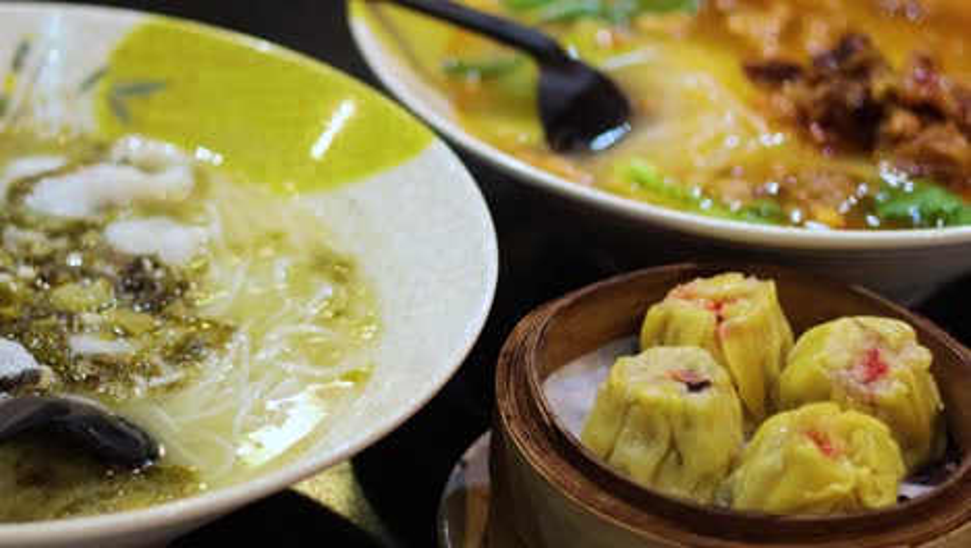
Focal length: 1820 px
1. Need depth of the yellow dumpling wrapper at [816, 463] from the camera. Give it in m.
About 0.417 m from the camera.
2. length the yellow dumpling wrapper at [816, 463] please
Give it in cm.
It comes to about 4.0 cm.
